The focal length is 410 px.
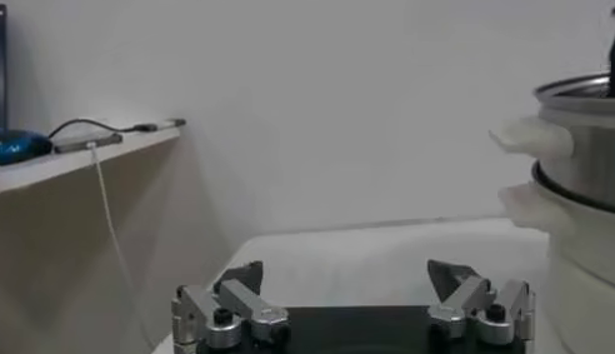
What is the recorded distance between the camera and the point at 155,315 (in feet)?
2.80

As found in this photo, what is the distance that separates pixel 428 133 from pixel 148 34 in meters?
0.50

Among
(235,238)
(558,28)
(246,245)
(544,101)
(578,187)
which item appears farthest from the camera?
(235,238)

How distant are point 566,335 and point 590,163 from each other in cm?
15.5

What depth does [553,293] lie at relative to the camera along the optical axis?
0.35 meters

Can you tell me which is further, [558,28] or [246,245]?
[246,245]

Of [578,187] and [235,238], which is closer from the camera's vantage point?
[578,187]

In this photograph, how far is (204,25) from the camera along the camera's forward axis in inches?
26.89

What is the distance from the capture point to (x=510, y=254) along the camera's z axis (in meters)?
0.52

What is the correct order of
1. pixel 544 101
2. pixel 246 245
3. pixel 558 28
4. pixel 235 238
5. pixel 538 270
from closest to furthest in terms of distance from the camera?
pixel 544 101 → pixel 538 270 → pixel 558 28 → pixel 246 245 → pixel 235 238

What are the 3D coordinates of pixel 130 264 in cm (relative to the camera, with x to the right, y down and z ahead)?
(-35.3, 17.4, 83.5)

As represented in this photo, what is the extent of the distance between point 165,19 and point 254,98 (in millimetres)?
199

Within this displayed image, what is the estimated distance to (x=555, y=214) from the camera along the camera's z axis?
0.987ft

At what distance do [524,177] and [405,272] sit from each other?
26.6 centimetres

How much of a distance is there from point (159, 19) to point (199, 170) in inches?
10.41

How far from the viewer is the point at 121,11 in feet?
2.33

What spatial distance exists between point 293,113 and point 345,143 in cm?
10.0

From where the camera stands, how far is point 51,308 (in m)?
0.90

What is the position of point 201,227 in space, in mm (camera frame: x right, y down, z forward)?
(-197, 93, 780)

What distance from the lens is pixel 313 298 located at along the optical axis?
50.7 centimetres

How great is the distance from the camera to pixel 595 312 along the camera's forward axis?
0.29 meters

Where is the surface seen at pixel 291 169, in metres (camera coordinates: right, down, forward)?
(-0.026, -0.013, 0.712)

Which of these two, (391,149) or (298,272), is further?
(391,149)
